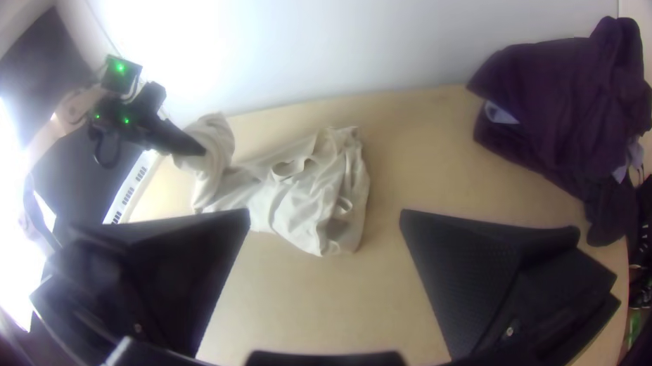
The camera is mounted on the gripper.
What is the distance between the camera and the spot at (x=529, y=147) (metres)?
0.244 m
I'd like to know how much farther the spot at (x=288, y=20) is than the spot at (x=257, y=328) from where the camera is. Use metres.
0.209 m
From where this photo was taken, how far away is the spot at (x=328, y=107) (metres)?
0.530 m
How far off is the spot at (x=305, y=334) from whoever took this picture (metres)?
0.270 m
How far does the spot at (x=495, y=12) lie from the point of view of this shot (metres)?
0.324 m
